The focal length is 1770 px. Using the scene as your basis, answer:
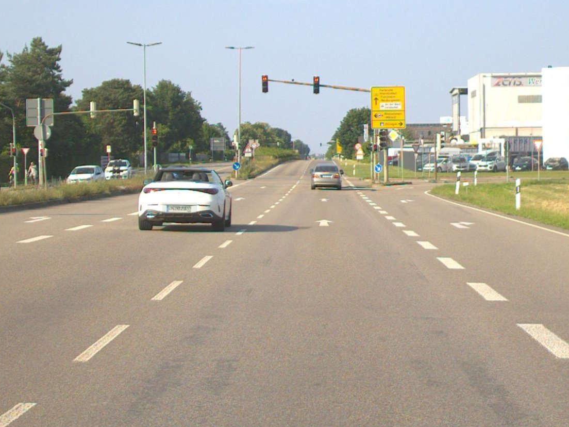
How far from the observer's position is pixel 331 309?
1817cm

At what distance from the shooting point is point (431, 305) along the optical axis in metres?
18.9

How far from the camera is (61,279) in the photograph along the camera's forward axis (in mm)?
21961

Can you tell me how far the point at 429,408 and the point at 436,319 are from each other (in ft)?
20.7

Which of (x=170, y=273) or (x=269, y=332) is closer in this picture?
(x=269, y=332)

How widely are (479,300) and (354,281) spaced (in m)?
3.25

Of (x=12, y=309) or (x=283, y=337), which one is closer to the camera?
(x=283, y=337)

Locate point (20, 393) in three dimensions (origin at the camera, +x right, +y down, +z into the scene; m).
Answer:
(-1.70, 1.15, 11.48)

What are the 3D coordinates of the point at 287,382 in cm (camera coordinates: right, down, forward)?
(2, 115, 1217)

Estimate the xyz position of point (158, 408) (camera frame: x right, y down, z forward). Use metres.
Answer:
(-0.77, 1.19, 10.91)

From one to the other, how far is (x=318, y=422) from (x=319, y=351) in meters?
3.76

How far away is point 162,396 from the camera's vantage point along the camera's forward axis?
11.4 metres

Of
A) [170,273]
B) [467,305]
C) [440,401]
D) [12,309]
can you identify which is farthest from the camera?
[170,273]

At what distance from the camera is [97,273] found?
23290mm

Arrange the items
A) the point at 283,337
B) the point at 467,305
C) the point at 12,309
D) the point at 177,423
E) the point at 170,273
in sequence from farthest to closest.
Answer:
the point at 170,273 > the point at 467,305 > the point at 12,309 > the point at 283,337 > the point at 177,423

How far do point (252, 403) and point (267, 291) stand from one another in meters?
9.34

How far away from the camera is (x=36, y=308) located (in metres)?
17.7

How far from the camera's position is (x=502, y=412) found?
10.7 meters

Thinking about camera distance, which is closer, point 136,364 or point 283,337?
point 136,364

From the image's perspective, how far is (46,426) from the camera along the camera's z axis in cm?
1005

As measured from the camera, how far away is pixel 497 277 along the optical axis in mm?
23601

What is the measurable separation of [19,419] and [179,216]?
26855 mm

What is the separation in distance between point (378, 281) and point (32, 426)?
41.8 ft
